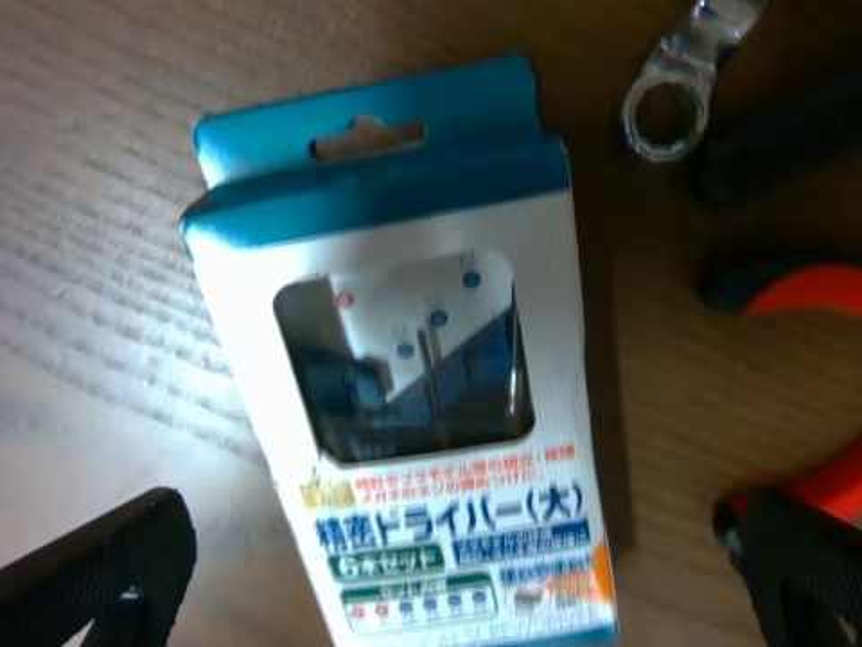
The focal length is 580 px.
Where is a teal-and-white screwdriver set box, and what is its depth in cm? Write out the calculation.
Position in the image: (385, 259)
Opposite edges: (239, 383), (582, 346)
Size in pixels = √((582 - 239)² + (383 - 346)²) = 345 px
Real size ≈ 7.3 cm
Distance = focal length × real size / size in pixels = 580 × 7.3 / 345 = 12.3 cm
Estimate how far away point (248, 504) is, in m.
0.163
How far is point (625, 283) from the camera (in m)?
0.141
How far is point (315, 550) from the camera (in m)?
0.141
